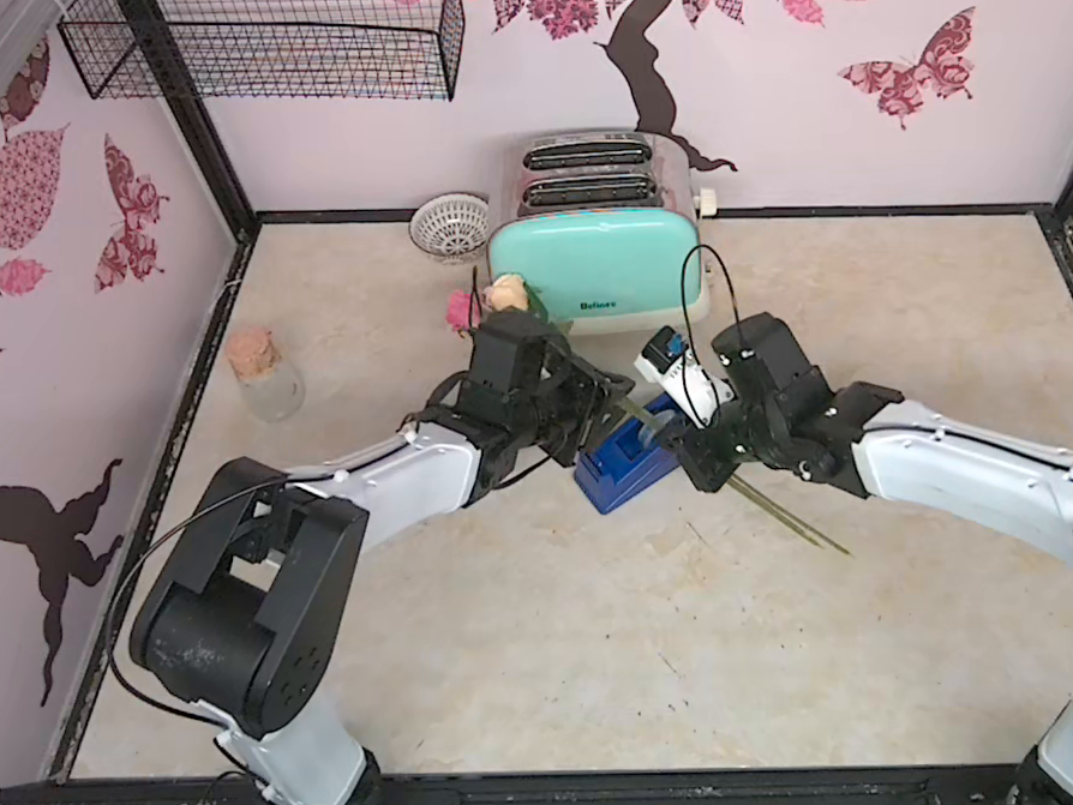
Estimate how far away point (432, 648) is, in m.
0.864
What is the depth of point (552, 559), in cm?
92.1
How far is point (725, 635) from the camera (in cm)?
86.7
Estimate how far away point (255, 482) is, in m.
0.501
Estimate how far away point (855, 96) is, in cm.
115.0
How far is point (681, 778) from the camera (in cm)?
78.4
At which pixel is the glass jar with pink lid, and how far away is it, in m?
(271, 390), 0.984 m
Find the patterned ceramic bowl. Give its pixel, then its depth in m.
(451, 224), 1.189 m
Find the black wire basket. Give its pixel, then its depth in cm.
(138, 26), 98.0 cm
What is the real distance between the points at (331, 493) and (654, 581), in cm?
47.3
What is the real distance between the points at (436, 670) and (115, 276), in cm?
56.1
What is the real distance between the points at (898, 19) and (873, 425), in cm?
62.3
